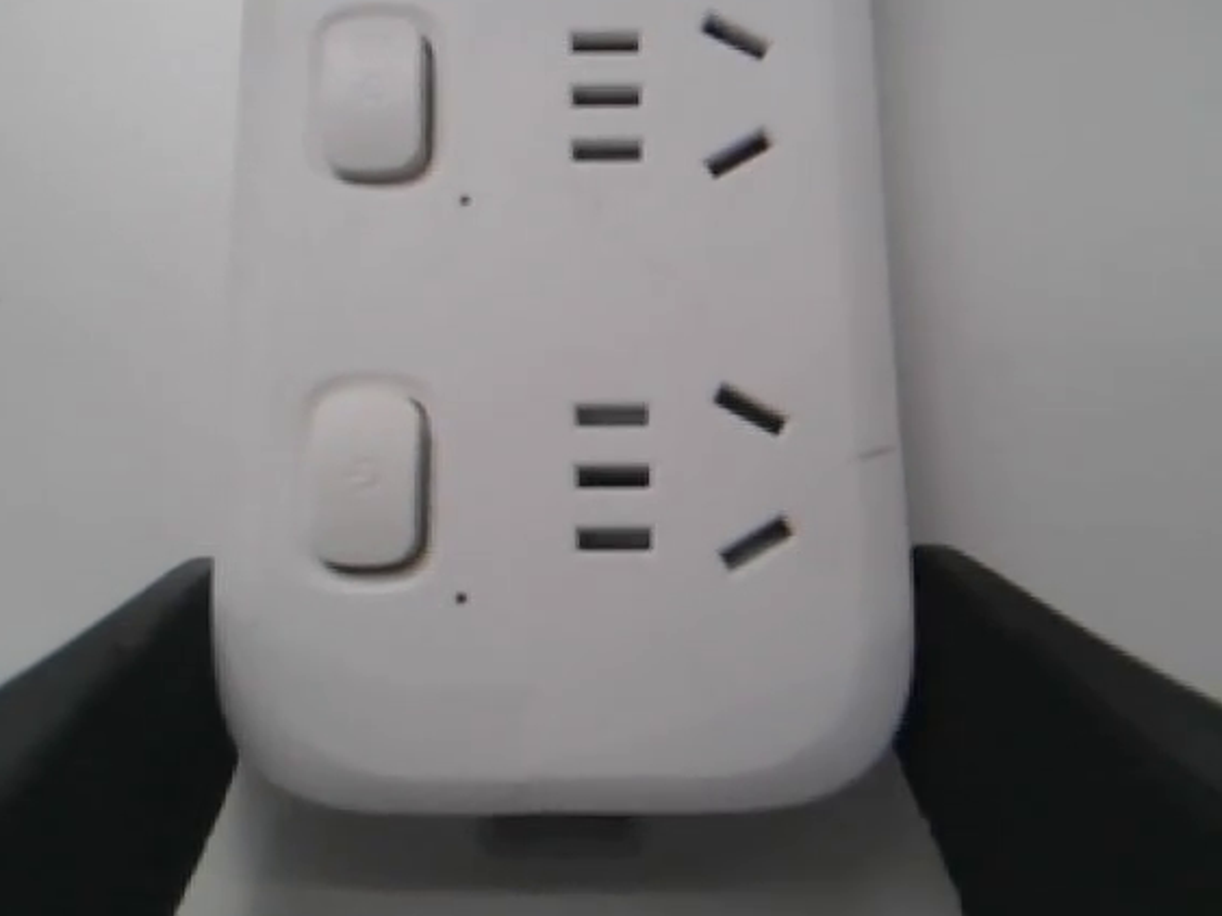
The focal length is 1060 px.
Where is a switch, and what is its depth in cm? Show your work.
Pixel: (376, 57)
Edges: (317, 97), (430, 97)
Apparent size = 430 - 317 = 113 px
Actual size ≈ 1.3 cm
Distance from the camera = focal length · actual size / apparent size = 1060 · 1.3 / 113 = 12.2 cm
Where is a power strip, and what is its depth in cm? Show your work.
Pixel: (565, 554)
Edges: (233, 364), (890, 364)
Apparent size = 890 - 233 = 657 px
Actual size ≈ 6.9 cm
Distance from the camera = focal length · actual size / apparent size = 1060 · 6.9 / 657 = 11.1 cm
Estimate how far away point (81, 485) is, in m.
0.14
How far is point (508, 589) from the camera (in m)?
0.11
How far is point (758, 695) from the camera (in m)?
0.10
